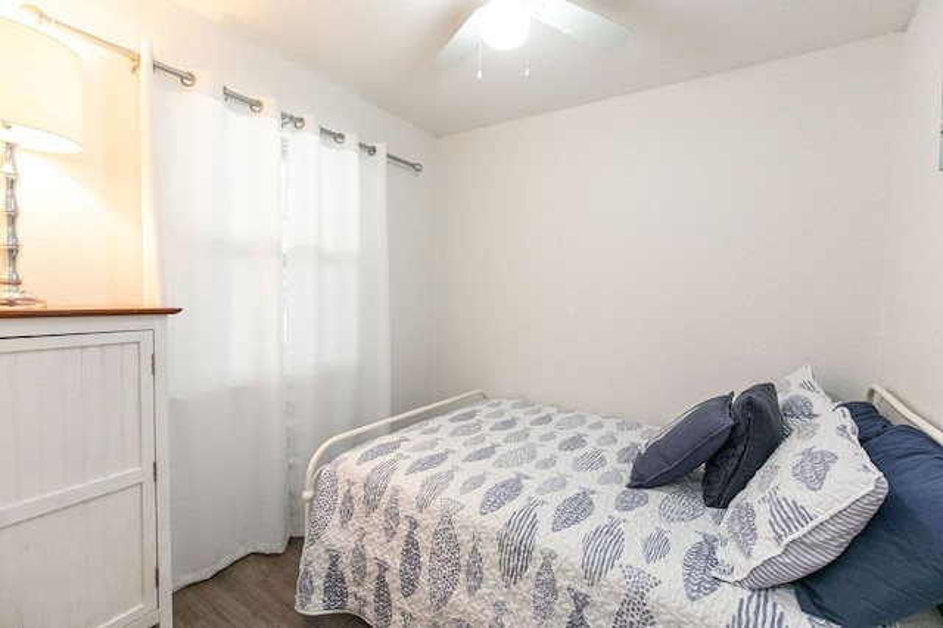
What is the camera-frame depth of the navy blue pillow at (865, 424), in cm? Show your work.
Edges: (843, 402), (863, 444)
True size across the line of sight ~ 16.3 cm
Size in pixels = sqrt((863 - 843)**2 + (444 - 402)**2) = 47 px
Focal length ~ 420 px
Depth = focal length * true size / size in pixels = 420 * 16.3 / 47 = 145.7 cm
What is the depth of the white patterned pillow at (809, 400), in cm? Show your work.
Edges: (784, 431), (836, 403)
True size across the line of sight ~ 21.7 cm
Size in pixels = sqrt((836 - 784)**2 + (431 - 403)**2) = 59 px
Depth = focal length * true size / size in pixels = 420 * 21.7 / 59 = 154.5 cm
